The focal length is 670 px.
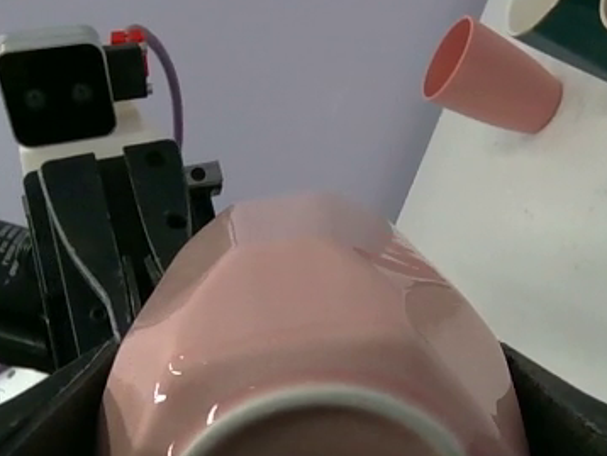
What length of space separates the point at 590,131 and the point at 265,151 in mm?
425

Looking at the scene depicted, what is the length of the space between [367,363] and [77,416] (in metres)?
0.050

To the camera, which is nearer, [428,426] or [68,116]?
[428,426]

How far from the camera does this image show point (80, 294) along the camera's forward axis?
0.794 feet

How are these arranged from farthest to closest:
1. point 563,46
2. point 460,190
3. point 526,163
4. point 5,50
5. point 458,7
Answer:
point 458,7 → point 460,190 → point 526,163 → point 563,46 → point 5,50

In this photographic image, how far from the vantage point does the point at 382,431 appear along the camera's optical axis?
8.6 cm

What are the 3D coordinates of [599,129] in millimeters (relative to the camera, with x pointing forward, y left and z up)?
(518, -230, 76)

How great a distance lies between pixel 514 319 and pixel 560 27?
222mm

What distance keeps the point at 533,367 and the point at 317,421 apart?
0.054 m

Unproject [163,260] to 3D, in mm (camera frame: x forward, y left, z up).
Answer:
(224, 47, -11)

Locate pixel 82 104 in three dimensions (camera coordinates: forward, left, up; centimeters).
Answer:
(27.3, 9.0, 5.0)

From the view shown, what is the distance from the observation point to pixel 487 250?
1.992 feet

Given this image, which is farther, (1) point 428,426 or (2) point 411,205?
(2) point 411,205

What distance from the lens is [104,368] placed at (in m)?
0.123

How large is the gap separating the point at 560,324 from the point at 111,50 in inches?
14.00

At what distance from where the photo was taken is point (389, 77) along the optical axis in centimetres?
87.5

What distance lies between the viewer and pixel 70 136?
27.6 centimetres

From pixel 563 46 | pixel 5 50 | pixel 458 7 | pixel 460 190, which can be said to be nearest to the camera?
pixel 5 50

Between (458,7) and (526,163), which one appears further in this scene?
(458,7)

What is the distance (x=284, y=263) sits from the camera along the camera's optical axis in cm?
11.1

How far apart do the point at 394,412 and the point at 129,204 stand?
0.612ft

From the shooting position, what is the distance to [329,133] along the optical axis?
86.6 cm

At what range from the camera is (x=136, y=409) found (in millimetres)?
92
